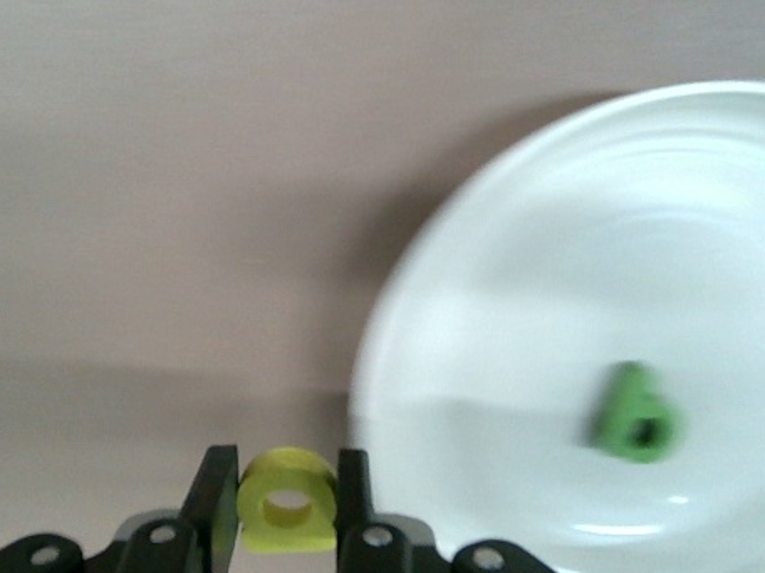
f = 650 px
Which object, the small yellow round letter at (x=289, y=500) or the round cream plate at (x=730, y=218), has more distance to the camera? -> the round cream plate
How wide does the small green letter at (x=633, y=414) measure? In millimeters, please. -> 26 millimeters
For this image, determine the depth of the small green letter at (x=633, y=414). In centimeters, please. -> 20.9 centimeters
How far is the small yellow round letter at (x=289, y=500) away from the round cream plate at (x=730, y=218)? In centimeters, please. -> 15.9 centimeters
